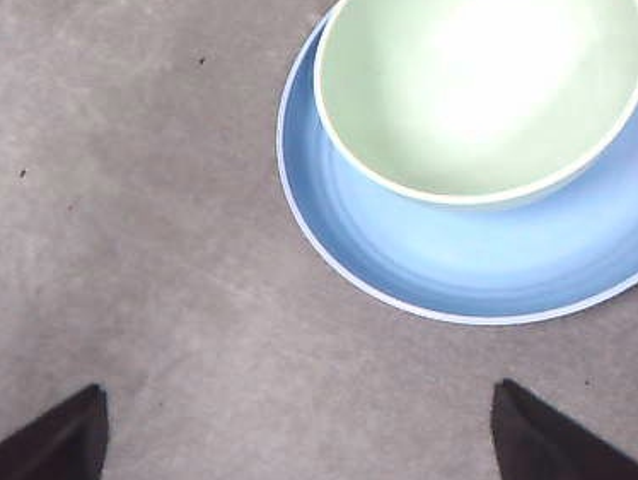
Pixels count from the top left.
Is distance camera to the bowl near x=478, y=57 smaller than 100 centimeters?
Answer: Yes.
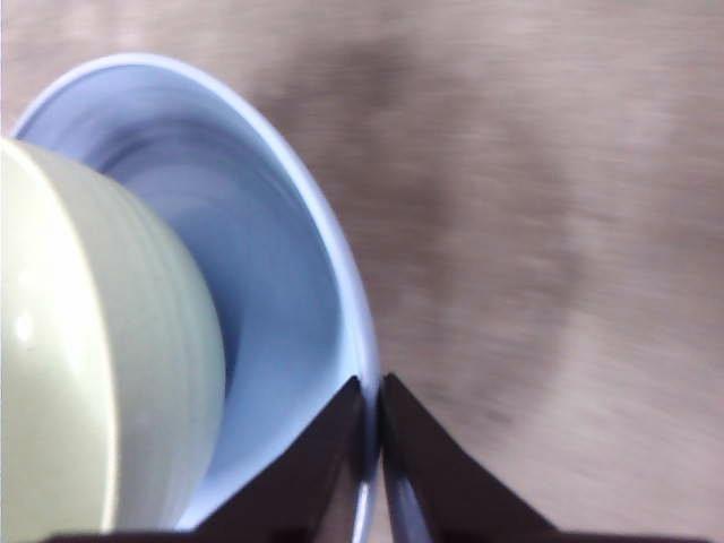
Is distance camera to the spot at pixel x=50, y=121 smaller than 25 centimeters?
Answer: Yes.
